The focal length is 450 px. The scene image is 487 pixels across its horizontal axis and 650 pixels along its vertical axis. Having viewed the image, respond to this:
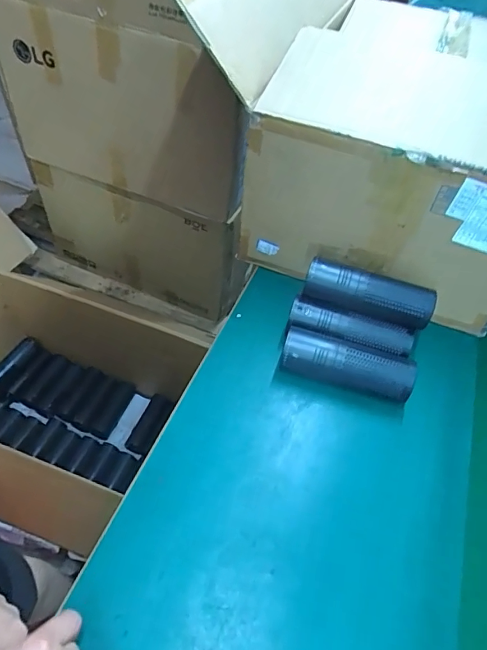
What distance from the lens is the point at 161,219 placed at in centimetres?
123.3

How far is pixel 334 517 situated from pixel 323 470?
5.3cm

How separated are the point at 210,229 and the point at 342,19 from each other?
1.771 ft

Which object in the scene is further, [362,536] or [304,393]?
[304,393]

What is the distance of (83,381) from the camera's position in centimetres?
127.7

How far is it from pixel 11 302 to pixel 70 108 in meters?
0.506

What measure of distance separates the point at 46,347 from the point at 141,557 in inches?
36.89

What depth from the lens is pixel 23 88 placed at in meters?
1.108

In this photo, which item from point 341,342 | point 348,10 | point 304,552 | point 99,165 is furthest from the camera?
point 99,165

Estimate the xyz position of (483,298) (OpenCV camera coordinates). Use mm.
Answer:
(322, -35, 602)

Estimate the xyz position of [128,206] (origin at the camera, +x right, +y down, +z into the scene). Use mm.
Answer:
(-318, -329, 1245)

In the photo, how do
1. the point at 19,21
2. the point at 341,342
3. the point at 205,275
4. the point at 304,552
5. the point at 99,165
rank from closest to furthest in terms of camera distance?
1. the point at 304,552
2. the point at 341,342
3. the point at 19,21
4. the point at 99,165
5. the point at 205,275

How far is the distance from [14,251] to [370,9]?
1.107m

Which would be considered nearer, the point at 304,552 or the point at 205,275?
the point at 304,552

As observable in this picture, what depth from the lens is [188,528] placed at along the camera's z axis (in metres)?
0.459

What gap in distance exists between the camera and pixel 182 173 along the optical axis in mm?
1086

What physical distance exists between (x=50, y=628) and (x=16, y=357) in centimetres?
102.5

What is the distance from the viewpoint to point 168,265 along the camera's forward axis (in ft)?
4.368

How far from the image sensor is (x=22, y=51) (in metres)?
1.038

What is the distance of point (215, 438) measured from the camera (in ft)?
1.713

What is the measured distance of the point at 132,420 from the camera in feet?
4.122

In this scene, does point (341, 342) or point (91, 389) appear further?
point (91, 389)

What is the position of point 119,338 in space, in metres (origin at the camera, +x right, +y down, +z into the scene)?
(-0.311, 0.033, 1.129)
